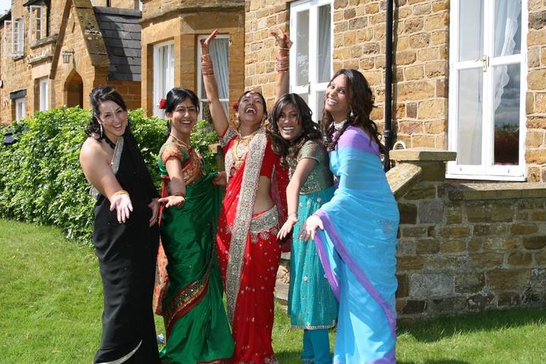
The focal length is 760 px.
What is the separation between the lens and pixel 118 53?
58.9 ft

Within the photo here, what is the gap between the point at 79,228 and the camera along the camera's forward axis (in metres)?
9.72

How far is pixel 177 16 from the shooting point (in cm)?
1457

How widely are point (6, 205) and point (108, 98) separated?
26.9 ft

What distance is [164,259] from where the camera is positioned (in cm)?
542

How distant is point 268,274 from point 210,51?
10.2 m

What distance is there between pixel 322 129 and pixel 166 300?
1.58m

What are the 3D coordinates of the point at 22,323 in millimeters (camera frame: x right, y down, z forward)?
(-2248, 1270, 6960)

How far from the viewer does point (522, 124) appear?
7837 millimetres

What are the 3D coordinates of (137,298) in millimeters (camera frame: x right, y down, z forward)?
(-874, 752, 4949)

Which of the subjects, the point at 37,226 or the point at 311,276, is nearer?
the point at 311,276

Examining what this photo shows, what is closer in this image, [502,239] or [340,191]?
[340,191]

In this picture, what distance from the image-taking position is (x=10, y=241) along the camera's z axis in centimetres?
972

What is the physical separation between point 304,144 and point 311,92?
6145 millimetres

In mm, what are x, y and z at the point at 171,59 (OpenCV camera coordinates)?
(-2053, -2475, 15583)

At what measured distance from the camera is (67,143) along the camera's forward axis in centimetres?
1023

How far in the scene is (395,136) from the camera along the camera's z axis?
370 inches

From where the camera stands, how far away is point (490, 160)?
8240mm

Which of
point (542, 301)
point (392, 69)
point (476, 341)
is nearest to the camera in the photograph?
point (476, 341)

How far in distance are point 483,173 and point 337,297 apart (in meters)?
3.91

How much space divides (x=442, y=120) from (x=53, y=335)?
4.82 metres

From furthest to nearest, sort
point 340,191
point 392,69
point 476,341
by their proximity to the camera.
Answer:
point 392,69, point 476,341, point 340,191

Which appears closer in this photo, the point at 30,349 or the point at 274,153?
the point at 274,153
